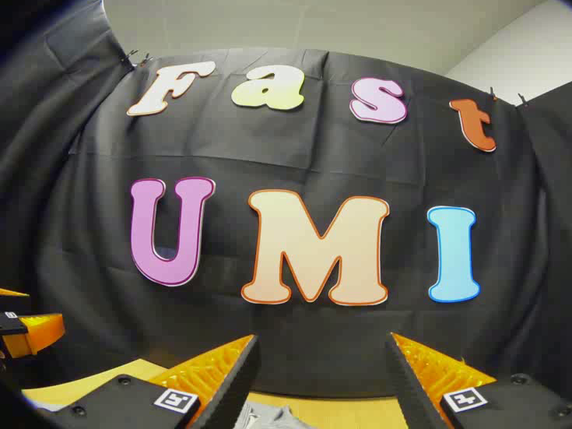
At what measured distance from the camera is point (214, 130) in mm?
696

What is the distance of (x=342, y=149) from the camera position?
2.310 ft

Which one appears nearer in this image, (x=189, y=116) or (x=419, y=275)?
(x=419, y=275)

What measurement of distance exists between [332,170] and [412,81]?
2.230ft

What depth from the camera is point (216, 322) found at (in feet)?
1.891

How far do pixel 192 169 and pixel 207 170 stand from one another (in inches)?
1.76

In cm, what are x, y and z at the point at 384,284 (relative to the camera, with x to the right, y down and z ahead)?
(24.8, 20.2, 57.3)

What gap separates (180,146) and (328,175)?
443 millimetres

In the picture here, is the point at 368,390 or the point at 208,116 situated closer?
the point at 368,390

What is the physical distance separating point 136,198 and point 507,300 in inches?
45.78

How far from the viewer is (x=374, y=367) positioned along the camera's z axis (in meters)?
0.504

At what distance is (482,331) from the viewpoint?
0.485m

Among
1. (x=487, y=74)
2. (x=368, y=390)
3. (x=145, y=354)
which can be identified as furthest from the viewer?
(x=487, y=74)

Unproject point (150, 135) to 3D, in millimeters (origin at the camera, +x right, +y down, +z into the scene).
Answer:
(-418, -270, 641)

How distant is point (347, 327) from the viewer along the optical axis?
0.546m

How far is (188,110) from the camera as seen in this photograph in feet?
2.236

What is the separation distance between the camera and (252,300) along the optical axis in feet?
1.892

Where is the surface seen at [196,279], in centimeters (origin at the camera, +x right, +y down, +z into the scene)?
(-23.9, 18.5, 60.4)

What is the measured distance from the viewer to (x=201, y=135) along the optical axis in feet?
2.244

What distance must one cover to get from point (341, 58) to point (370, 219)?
0.812m

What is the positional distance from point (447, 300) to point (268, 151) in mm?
695

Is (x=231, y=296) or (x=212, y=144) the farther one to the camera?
(x=212, y=144)

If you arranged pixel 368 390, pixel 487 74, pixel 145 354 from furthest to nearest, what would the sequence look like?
pixel 487 74 > pixel 145 354 > pixel 368 390
